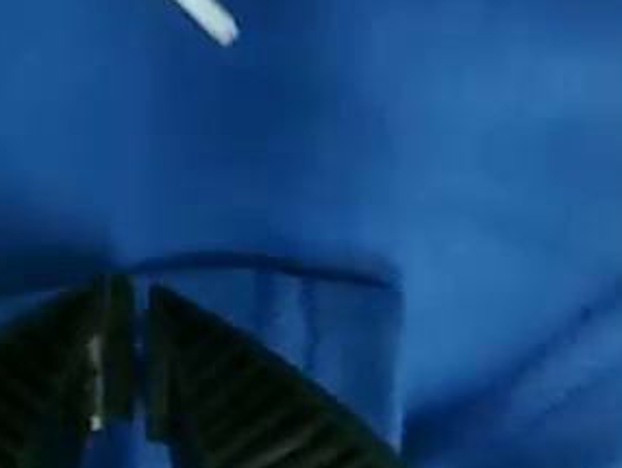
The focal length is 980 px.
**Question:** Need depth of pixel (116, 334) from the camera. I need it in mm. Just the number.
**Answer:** 126

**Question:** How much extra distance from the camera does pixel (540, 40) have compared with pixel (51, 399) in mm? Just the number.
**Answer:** 38

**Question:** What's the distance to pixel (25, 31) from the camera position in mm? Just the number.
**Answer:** 133

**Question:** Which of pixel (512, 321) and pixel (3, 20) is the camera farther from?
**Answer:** pixel (512, 321)

